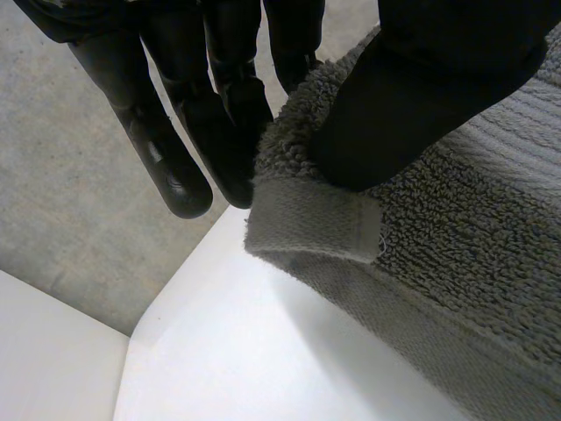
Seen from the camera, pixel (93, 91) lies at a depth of 48.1 centimetres.
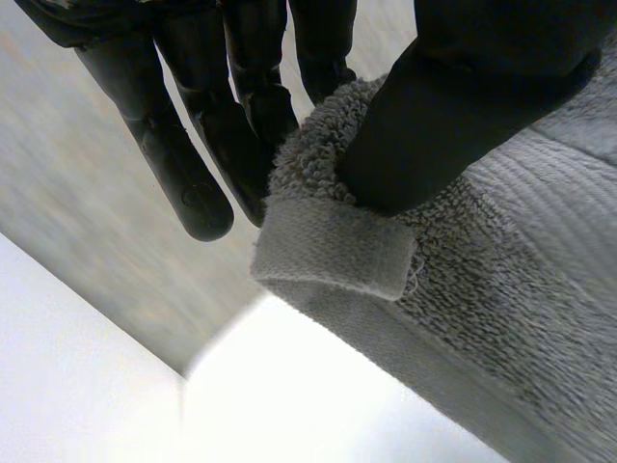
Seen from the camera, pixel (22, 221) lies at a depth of 61.5 centimetres.
